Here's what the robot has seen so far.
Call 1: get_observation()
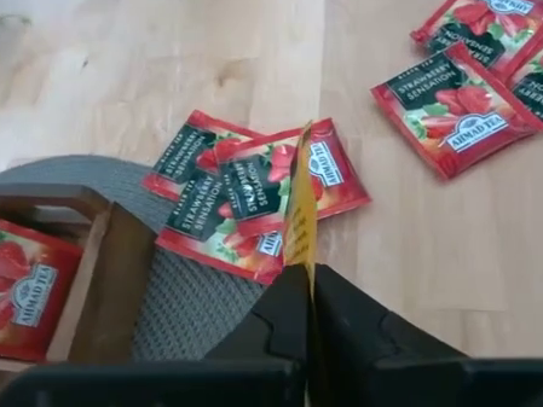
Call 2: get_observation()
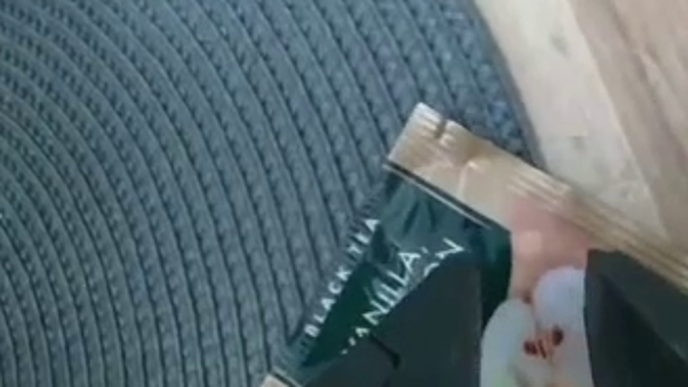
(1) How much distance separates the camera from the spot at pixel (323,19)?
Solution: About 13.5cm.
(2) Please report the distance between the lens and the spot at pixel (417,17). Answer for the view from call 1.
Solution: About 27.3cm.
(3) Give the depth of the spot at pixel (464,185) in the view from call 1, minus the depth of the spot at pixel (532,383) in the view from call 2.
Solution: 10.5cm.
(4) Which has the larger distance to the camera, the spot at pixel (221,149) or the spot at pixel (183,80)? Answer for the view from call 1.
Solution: The spot at pixel (183,80).
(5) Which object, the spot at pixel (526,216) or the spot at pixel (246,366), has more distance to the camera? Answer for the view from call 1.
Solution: The spot at pixel (526,216).
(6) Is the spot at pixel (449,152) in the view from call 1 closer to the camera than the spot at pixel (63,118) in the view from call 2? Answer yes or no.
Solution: No.
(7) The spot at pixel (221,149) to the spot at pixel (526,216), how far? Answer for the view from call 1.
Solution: About 17.1cm.
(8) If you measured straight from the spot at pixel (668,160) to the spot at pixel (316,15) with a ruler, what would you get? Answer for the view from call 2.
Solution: About 7.3cm.
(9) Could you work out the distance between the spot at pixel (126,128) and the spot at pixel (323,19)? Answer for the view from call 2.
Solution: About 5.5cm.
